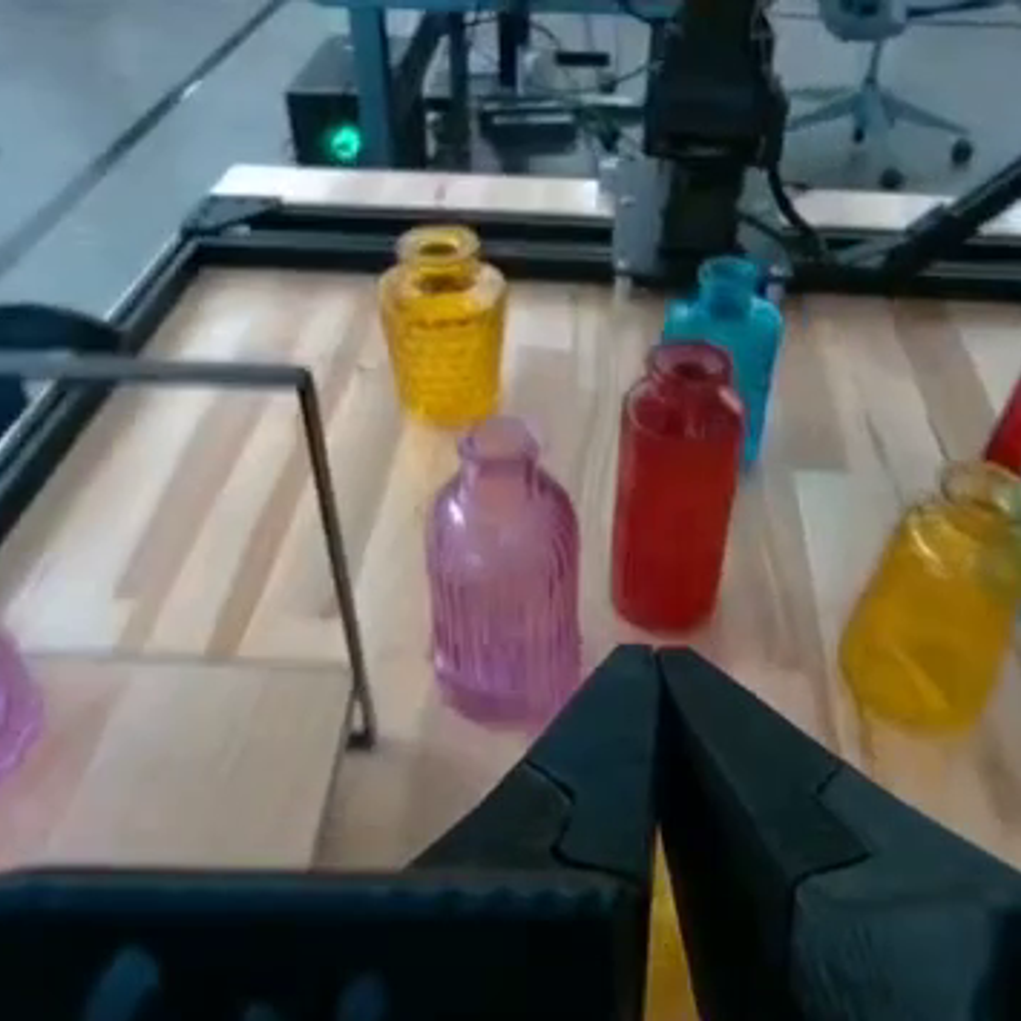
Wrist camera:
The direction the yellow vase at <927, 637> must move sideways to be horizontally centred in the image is left.
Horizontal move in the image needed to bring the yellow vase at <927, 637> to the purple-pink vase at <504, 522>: left.
